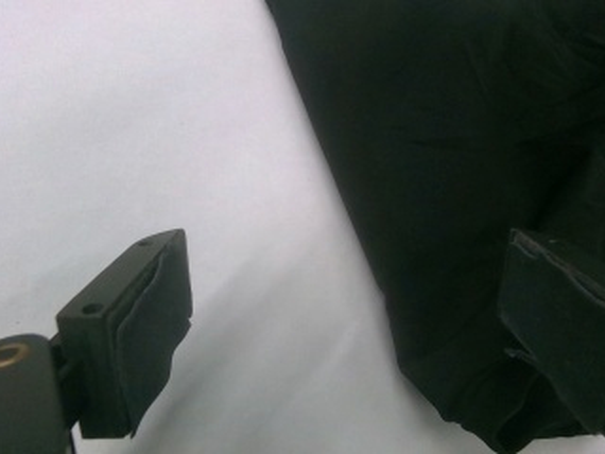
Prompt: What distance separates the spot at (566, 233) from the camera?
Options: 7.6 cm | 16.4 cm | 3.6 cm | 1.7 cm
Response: 16.4 cm

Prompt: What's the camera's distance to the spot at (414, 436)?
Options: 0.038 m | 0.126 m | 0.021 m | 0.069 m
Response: 0.126 m

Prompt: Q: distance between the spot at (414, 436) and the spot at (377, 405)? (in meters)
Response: 0.014 m

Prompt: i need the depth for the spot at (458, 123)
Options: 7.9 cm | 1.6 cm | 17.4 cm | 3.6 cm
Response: 17.4 cm

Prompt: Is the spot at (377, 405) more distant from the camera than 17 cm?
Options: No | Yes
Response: No

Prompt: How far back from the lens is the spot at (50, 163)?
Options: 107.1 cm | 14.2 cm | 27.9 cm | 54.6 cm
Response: 14.2 cm

